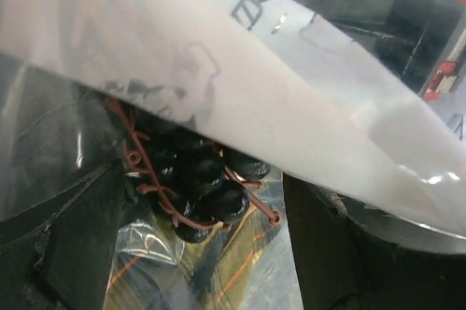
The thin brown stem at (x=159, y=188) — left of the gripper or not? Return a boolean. True
